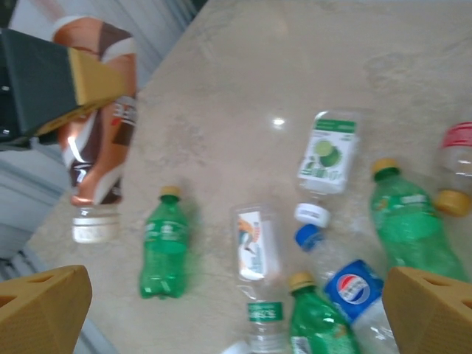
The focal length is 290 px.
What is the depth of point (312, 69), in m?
0.497
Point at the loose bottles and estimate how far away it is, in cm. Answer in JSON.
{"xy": [409, 228], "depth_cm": 28.7}
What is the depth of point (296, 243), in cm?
37.6
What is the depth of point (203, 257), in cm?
41.9
